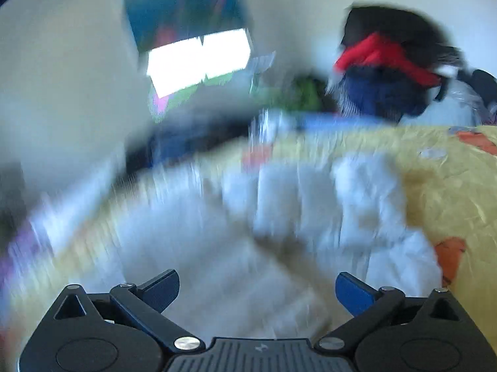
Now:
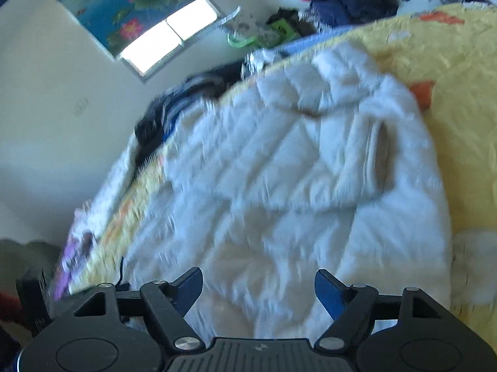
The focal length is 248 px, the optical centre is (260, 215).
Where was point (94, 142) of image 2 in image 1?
[88, 137]
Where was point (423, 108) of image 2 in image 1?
[443, 284]
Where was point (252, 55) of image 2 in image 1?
[267, 112]
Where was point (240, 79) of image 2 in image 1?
[245, 135]
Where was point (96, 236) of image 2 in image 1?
[52, 244]
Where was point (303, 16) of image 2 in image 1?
[332, 88]
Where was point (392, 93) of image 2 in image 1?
[418, 260]
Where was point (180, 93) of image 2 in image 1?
[181, 130]
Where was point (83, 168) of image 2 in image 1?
[69, 158]
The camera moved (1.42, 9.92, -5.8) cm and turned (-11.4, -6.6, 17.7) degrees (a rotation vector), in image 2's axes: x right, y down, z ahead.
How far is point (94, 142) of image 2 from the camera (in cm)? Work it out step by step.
In image 1: (88, 137)
Lens distortion: too large to triangulate
Depth by eye ≈ 175.9 cm
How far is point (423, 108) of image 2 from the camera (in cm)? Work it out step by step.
In image 1: (443, 284)
Lens distortion: too large to triangulate
Depth by eye ≈ 22.7 cm
